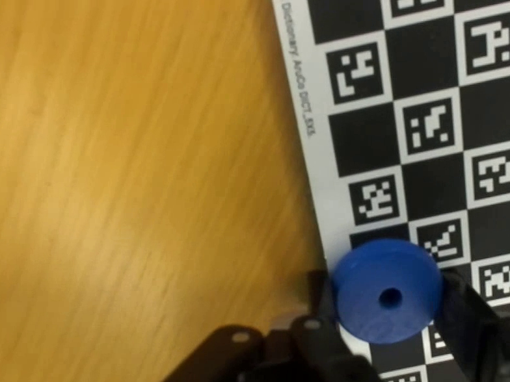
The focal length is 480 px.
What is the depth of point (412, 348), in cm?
18.0
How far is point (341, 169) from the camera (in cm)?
15.1
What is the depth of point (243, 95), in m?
0.144
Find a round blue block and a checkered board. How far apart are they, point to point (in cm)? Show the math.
Round blue block: pixel (386, 275), depth ≈ 15.4 cm
Checkered board: pixel (498, 148), depth ≈ 15.1 cm
Offset in the image plane ≈ 5.3 cm
Depth offset = 15.4 − 15.1 = 0.3 cm
Straight-line distance = √(offset in the image plane² + depth offset²) = √(5.3² + 0.3²) = 5.3 cm
